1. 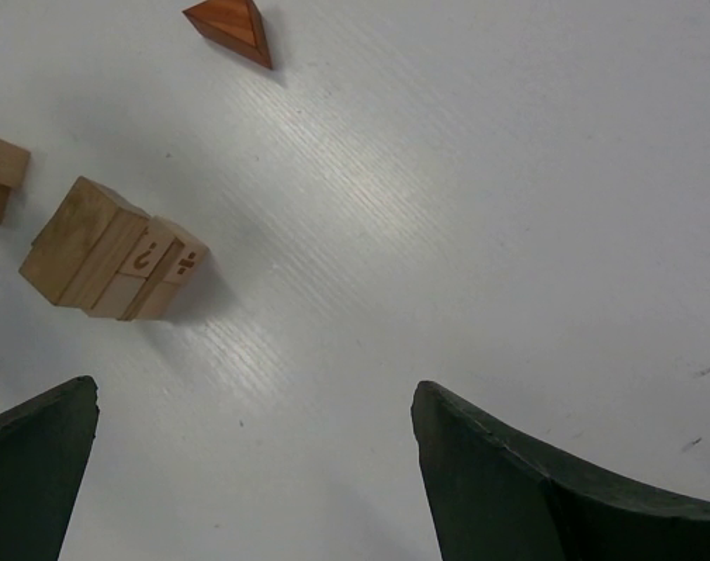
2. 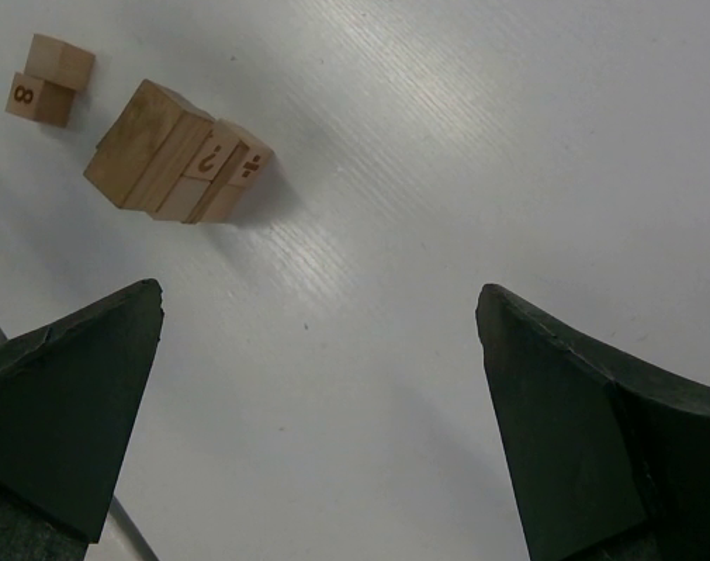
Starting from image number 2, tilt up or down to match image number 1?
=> Up.
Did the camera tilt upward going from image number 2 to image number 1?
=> Yes.
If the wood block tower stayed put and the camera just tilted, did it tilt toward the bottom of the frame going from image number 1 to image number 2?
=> Yes.
